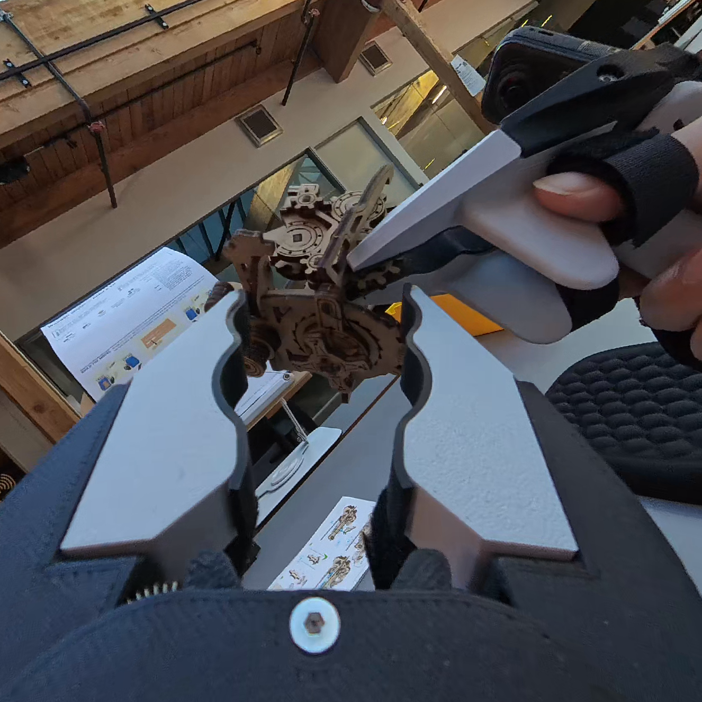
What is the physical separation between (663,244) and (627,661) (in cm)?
14.3

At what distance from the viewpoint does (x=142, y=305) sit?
28.94 inches

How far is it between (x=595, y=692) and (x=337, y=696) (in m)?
0.03

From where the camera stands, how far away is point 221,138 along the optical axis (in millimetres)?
4639

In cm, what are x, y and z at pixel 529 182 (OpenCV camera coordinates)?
(5.8, -5.6, 14.2)

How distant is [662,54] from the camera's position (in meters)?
0.14

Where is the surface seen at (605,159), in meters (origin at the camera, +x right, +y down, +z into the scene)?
(0.072, -0.056, 0.125)

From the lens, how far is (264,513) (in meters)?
0.69

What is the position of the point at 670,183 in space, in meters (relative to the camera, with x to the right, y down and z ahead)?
(0.089, -0.047, 0.123)

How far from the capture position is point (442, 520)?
0.07 metres

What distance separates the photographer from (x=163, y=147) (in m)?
4.32

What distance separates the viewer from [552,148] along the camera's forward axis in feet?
0.45

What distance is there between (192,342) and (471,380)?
6.7 cm

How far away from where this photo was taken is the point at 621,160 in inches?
4.85

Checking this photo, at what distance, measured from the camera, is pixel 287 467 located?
78.5 centimetres
